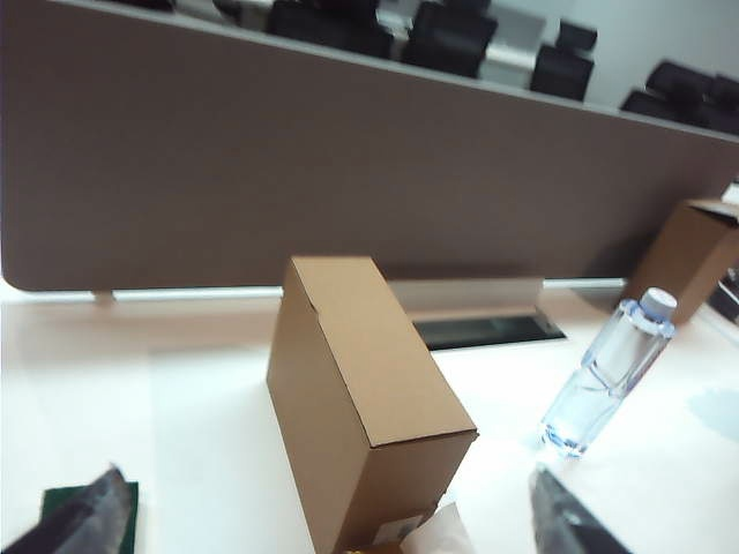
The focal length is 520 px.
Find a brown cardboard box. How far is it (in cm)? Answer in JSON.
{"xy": [357, 404], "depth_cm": 38.7}
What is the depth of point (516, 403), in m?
0.712
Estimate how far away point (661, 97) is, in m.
2.186
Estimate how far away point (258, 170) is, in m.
0.608
